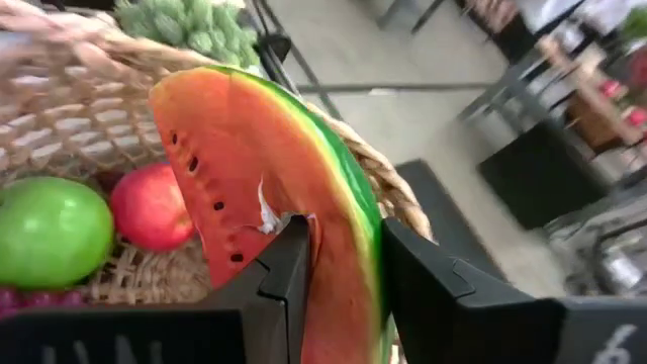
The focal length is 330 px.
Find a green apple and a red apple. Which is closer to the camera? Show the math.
Green apple: at (51, 233), depth: about 21.5 cm
Red apple: at (152, 207), depth: about 26.2 cm
Comparison: 21.5 < 26.2
Closer: green apple
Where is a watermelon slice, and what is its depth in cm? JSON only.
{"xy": [273, 182], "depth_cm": 10.4}
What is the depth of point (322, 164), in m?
0.09
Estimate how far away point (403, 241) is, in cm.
8.5
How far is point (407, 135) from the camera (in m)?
2.46
